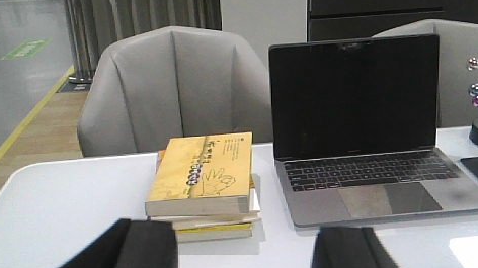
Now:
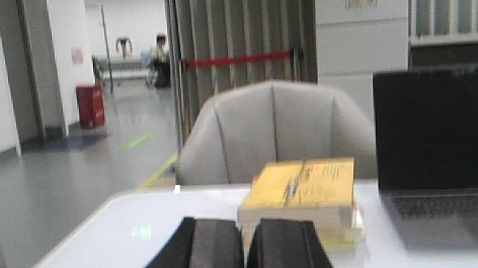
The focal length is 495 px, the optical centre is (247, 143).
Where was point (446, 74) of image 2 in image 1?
[334, 48]
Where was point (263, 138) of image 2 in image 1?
[166, 87]
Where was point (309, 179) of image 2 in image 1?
[211, 158]
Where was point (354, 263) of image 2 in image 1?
[252, 244]
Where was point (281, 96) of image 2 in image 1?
[182, 44]
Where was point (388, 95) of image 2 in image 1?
[282, 66]
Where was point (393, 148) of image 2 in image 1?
[287, 117]
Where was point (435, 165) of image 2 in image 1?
[324, 131]
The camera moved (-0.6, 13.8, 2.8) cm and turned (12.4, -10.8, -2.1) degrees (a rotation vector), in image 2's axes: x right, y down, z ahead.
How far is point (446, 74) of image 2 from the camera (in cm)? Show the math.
Same point in image 1: (334, 48)
Lens distortion: small
Without the rotation = (334, 48) rotated by (-12.4, 10.8, 2.1) degrees = (434, 160)
Parallax in y = 160 - 74 = 86 px
Pixels from centre = 160 - 143 = 17 px
Depth = (focal length · move down - pixels from centre · move ahead) / parallax = (495 · 13.8 - 17 · 2.8) / 86 = (6831 - 47.6) / 86 = 6783.4 / 86 = 78.9 cm
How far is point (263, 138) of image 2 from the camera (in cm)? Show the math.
Same point in image 1: (166, 87)
Lens distortion: small
Without the rotation = (166, 87) rotated by (-12.4, 10.8, 2.1) degrees = (261, 194)
Parallax in y = 194 - 138 = 56 px
Pixels from centre = 194 - 143 = 51 px
Depth = (focal length · move down - pixels from centre · move ahead) / parallax = (495 · 13.8 - 51 · 2.8) / 56 = (6831 - 142.8) / 56 = 6688.2 / 56 = 119.4 cm
